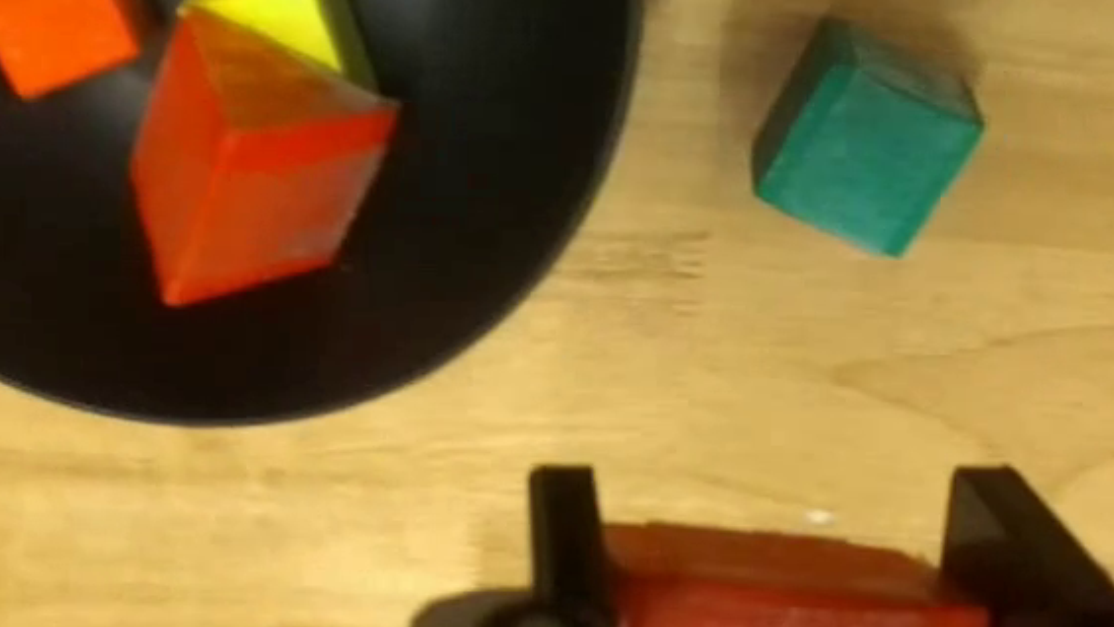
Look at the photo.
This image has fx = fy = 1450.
If this camera image were flipped horizontally twice, which side of the green block at x=868, y=140 would the red block at x=263, y=140 be on: left or right?
Left.

For an observer opposite the camera and looking at it, does the red block at x=263, y=140 appear to the right of the green block at x=868, y=140?
Yes.

